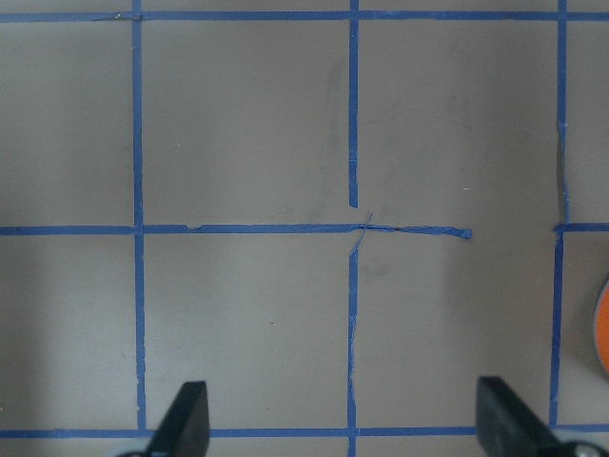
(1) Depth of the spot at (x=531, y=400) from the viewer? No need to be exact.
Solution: Roughly 51 cm
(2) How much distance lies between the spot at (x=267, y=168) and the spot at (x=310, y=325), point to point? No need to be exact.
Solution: Roughly 19 cm
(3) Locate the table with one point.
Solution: (x=348, y=419)
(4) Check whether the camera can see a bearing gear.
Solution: No
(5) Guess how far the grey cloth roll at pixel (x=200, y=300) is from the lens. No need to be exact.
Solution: No grey cloth roll in view, so I can't say.
